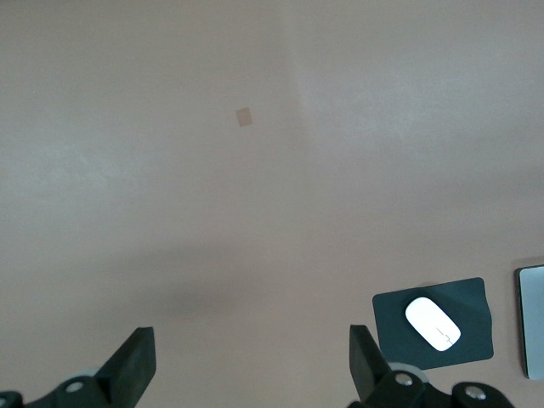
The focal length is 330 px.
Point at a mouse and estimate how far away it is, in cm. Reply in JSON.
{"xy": [433, 323], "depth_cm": 58.9}
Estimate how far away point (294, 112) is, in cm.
57.4
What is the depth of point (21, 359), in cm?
62.9
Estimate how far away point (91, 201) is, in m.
0.596
